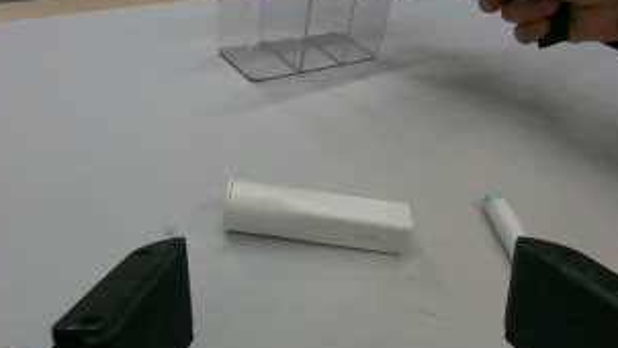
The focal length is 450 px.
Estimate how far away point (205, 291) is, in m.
0.19
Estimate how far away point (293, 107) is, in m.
0.31
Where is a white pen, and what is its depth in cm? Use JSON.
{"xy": [498, 209], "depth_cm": 24.2}
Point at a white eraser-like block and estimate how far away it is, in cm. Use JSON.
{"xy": [301, 215], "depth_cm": 20.5}
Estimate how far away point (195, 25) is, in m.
0.39
